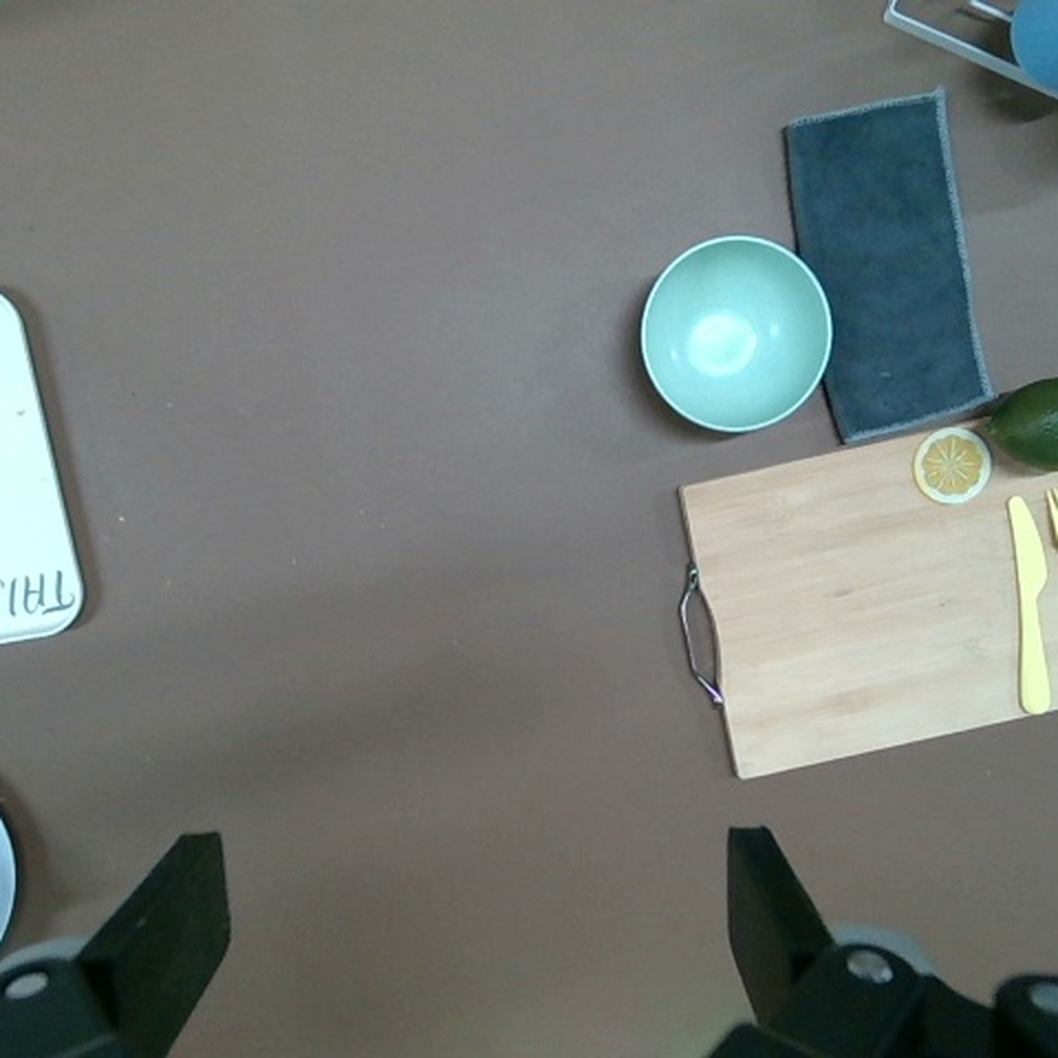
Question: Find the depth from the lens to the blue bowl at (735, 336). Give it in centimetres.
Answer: about 62.9 centimetres

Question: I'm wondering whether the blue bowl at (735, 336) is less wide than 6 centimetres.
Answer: no

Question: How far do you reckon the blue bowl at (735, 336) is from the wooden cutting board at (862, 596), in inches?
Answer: about 8.7 inches

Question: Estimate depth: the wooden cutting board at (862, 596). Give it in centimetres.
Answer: about 65.3 centimetres

